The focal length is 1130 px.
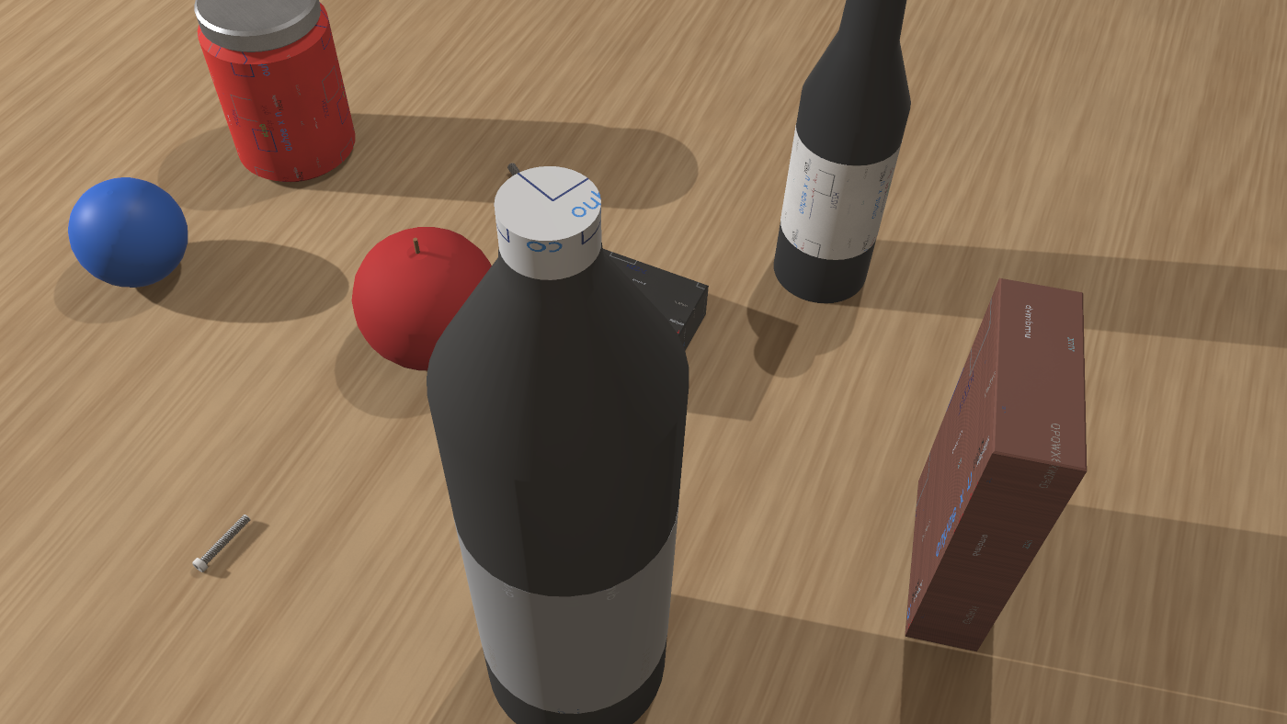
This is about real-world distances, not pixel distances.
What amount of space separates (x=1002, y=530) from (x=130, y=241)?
0.51m

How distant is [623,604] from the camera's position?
1.417 ft

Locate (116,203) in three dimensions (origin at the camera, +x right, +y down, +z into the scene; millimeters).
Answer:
(-308, -93, 659)

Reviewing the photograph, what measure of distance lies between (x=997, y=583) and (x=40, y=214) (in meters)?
0.64

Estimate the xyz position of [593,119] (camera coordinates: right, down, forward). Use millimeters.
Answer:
(-36, -175, 814)

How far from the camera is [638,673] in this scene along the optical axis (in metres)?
0.50

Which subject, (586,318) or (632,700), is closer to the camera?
(586,318)

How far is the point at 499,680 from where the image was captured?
51.0 cm

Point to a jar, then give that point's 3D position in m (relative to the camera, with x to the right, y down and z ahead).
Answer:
[278,84], at (-0.226, -0.172, 0.699)

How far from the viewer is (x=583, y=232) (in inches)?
12.26

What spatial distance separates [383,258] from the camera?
0.62m

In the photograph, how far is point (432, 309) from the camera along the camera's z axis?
61.5cm

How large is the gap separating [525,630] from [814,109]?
0.32 meters

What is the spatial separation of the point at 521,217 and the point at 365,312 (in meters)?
0.33

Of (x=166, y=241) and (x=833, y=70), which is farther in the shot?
(x=166, y=241)

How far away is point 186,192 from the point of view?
2.492ft

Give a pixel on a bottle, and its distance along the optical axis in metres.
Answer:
[563, 460], 0.349 metres

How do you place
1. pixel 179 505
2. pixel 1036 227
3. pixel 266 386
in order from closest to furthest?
pixel 179 505
pixel 266 386
pixel 1036 227

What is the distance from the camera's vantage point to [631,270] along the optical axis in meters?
0.69
